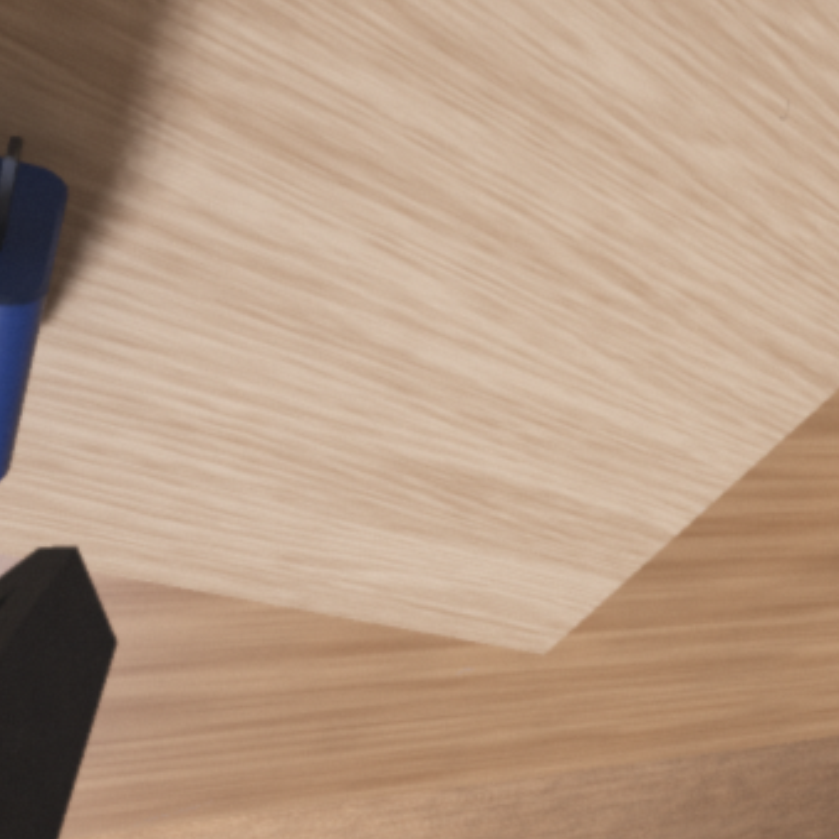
<question>How far back from the lens is the spot at (340,664)? I need it in centimetres. No need to be exact. Spell it out.</question>
<answer>twenty-seven centimetres</answer>
<question>How far back from the lens is the spot at (63,258)? I need it in centimetres. No need to be exact. Spell it out.</question>
<answer>sixteen centimetres</answer>
<question>How far back from the lens is the spot at (627,629)? I need it in centimetres. No need to be exact. Spell it out.</question>
<answer>thirty centimetres</answer>
<question>For this frame, decide whether the end effector is aligned with the spot at (63,258) to within 4 centimetres. Reply YES or NO.</question>
<answer>NO</answer>
